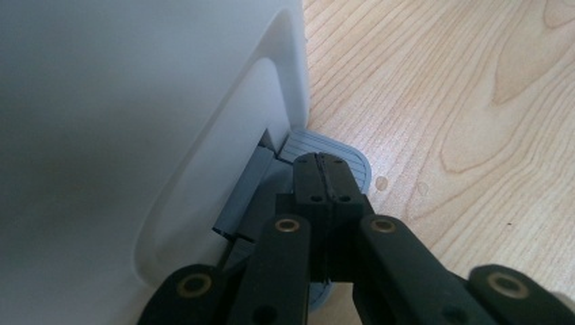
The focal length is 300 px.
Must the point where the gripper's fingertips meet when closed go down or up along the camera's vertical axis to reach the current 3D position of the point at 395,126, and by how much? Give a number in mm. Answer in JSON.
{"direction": "up", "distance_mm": 24}

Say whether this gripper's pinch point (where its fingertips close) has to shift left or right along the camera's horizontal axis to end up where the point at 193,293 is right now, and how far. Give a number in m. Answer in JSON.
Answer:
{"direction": "left", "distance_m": 0.027}

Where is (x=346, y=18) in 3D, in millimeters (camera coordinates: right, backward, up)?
(35, -173, 86)

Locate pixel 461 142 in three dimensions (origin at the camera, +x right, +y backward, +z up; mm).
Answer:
(77, -129, 9)

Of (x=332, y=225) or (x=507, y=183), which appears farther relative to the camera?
(x=507, y=183)

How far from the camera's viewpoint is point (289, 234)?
0.066m

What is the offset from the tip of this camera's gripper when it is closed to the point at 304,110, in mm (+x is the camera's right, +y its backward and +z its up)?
(-3, -10, 29)

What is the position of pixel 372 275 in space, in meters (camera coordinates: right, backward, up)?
(0.018, -0.062, -0.024)

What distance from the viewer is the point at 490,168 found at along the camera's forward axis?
0.401 ft

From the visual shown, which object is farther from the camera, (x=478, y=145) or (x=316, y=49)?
(x=316, y=49)

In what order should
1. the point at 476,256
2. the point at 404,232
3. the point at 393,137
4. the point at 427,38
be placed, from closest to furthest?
the point at 404,232
the point at 476,256
the point at 393,137
the point at 427,38

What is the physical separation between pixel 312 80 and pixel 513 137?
95 millimetres

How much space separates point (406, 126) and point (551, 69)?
0.075m

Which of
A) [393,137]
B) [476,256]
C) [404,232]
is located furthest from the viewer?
[393,137]

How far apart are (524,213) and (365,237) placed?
0.285ft

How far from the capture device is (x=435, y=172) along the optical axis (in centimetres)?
12.5

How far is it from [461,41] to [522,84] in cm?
3.7

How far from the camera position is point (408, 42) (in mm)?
158

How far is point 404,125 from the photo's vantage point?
0.137 m

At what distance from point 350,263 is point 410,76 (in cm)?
10.9

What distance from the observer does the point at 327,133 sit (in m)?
0.140

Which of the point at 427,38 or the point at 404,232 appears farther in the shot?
the point at 427,38

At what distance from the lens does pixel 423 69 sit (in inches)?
5.87

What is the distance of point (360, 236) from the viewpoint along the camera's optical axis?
0.070m

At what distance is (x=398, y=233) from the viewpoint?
0.067 meters

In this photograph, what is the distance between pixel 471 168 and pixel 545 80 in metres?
0.060

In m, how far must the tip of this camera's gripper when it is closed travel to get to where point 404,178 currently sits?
0.043
